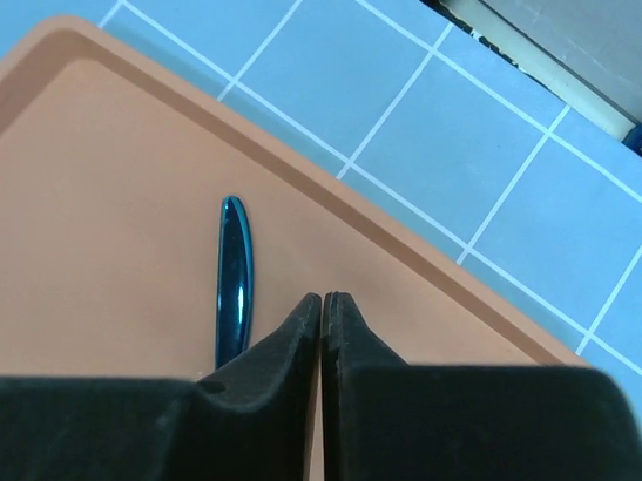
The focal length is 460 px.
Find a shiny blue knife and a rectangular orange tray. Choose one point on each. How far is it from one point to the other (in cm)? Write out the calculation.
Shiny blue knife: pixel (236, 252), depth ≈ 23.0 cm
Rectangular orange tray: pixel (106, 162), depth ≈ 23.7 cm
Difference across the image ≈ 8.4 cm
Depth difference = 23.7 − 23.0 = 0.7 cm
Distance = √(difference across the image² + depth difference²) = √(8.4² + 0.7²) = 8.4 cm
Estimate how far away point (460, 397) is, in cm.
3.3
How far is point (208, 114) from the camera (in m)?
0.226
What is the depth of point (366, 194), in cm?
25.6
